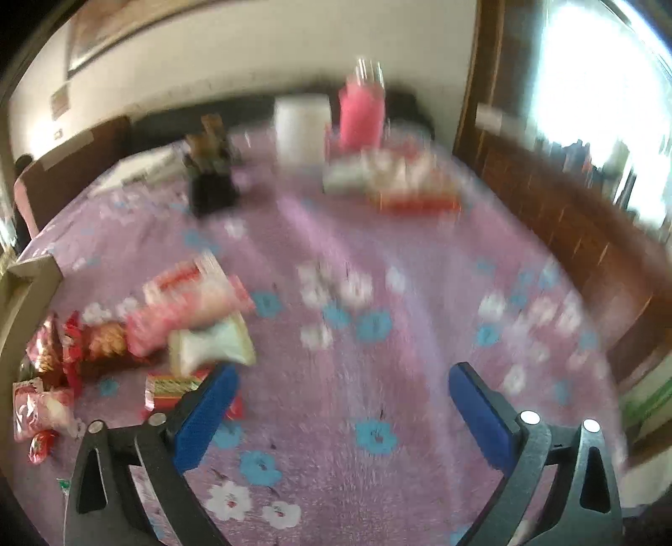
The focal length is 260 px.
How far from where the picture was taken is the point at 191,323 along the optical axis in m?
0.138

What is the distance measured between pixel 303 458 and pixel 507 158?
119.4 centimetres

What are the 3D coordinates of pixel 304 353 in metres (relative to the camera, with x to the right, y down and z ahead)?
(-0.023, 0.038, 0.150)

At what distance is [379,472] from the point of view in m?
0.103

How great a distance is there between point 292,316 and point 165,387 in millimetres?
93

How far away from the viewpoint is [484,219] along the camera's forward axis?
0.837 feet

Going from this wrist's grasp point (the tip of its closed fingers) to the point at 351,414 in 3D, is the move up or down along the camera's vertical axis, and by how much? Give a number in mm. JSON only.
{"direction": "down", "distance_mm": 30}

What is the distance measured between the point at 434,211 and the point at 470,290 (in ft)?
0.356

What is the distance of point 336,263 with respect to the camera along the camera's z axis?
0.658ft

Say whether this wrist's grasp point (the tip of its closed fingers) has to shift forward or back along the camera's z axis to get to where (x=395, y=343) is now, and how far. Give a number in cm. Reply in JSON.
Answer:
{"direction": "forward", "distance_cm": 2.7}

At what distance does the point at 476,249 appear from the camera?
22.9 centimetres

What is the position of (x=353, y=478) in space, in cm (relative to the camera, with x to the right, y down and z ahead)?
(0.5, 9.2, 10.1)

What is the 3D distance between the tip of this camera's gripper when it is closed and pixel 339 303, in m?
0.054

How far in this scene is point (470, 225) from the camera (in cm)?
25.2

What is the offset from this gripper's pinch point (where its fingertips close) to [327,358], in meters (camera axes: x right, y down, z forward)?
(-0.010, 0.004, 0.019)

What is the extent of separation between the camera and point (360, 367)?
0.145m

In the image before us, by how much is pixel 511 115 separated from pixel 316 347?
4.610 feet

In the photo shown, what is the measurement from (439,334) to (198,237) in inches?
8.97

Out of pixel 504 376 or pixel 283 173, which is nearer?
pixel 504 376

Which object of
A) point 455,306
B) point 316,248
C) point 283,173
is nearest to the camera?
point 455,306

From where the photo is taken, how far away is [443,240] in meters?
0.233

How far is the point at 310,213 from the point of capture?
235 mm

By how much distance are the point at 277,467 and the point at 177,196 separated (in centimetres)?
34.0

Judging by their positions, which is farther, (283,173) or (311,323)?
(283,173)

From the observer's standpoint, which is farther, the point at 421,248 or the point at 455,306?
the point at 421,248

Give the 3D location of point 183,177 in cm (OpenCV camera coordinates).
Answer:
(-25.9, -18.3, 33.6)

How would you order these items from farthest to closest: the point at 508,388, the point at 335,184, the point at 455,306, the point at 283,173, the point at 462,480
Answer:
the point at 283,173, the point at 335,184, the point at 455,306, the point at 508,388, the point at 462,480
